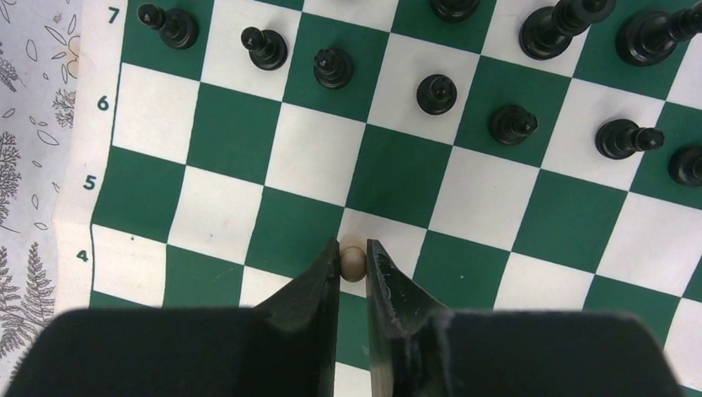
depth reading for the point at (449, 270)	15.9 cm.
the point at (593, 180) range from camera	14.7 cm.
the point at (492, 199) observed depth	15.2 cm.
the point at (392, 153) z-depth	15.4 cm.
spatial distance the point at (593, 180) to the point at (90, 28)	22.4 cm.
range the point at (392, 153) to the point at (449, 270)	5.7 cm.
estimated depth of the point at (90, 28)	16.0 cm.
